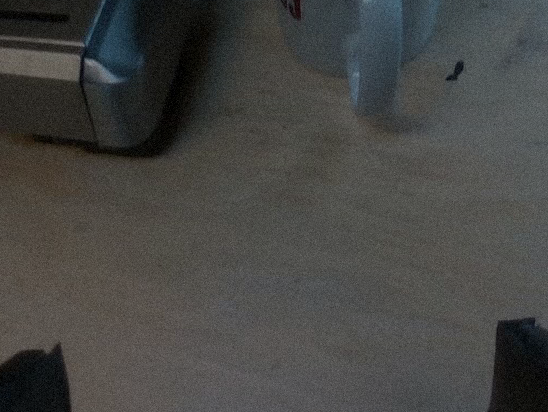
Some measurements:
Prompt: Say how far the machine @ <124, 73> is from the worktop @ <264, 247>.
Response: around 9.8cm

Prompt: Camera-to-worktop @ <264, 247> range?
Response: around 30.0cm

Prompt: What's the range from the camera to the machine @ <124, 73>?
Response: around 29.0cm

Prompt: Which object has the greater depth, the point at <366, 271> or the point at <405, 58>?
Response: the point at <405, 58>

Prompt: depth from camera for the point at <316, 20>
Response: around 30.7cm

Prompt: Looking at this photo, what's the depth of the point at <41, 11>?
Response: around 30.4cm

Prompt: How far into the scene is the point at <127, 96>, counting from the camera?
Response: around 29.6cm

